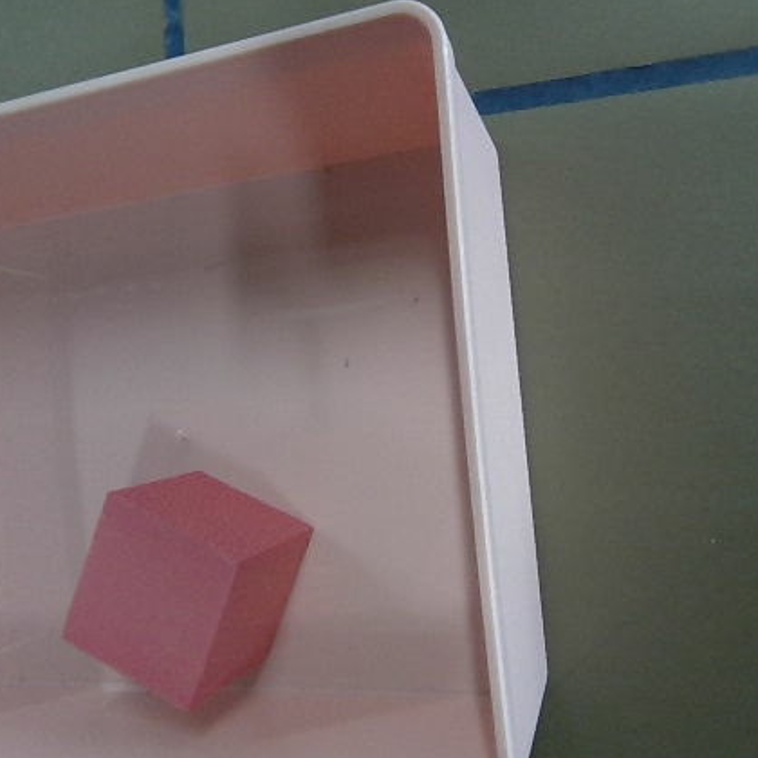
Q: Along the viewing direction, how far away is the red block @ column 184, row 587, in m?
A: ~0.305 m
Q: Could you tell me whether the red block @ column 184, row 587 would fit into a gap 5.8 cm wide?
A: No
